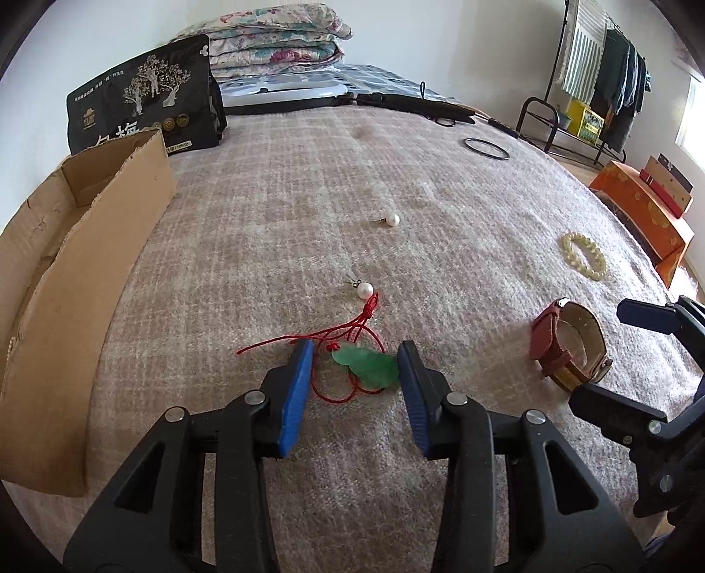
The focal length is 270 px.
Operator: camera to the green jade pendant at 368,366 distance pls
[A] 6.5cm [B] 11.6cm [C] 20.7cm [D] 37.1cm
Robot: B
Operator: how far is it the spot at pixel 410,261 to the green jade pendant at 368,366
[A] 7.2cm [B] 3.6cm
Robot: A
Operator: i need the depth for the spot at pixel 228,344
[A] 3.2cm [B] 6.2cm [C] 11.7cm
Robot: C
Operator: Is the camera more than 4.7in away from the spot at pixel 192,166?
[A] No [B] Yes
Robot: B
